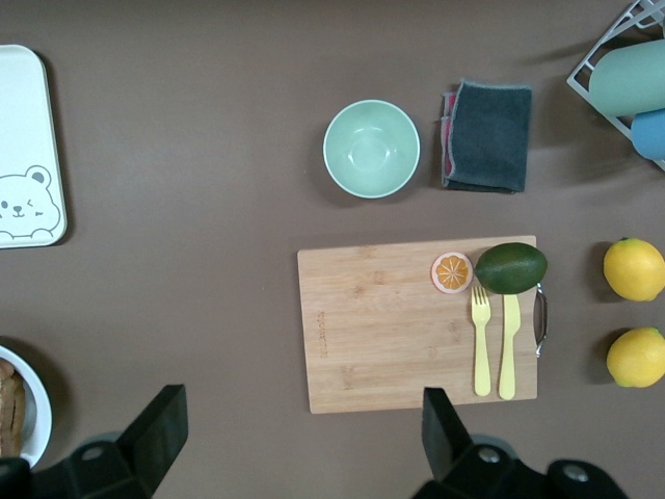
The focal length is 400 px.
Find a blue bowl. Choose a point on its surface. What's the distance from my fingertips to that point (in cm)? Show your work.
Where the fingertips would meet: at (308, 397), depth ≈ 16.4 cm
Blue bowl: at (370, 142), depth ≈ 53.7 cm
Ahead = object depth - fingertip depth = 53.7 - 16.4 = 37.3 cm
Right of the fingertips ≈ 5.8 cm
Down from the fingertips ≈ -20.4 cm
Total distance = √(ahead² + right² + down²) = √(37.3² + 5.8² + (-20.4)²) = 42.9 cm
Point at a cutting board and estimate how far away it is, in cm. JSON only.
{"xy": [387, 337], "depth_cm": 56.7}
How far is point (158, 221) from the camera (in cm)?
56.6
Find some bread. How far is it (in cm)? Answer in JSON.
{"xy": [17, 408], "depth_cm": 57.0}
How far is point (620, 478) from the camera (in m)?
0.599
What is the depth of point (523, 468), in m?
0.106
